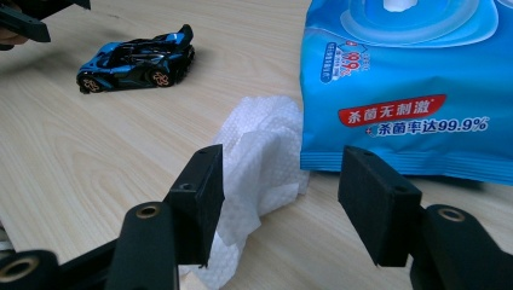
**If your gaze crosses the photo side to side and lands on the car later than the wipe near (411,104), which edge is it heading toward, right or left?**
Left.

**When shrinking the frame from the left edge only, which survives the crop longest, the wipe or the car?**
The wipe.

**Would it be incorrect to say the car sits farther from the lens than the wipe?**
No.

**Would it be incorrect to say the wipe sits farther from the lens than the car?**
Yes.

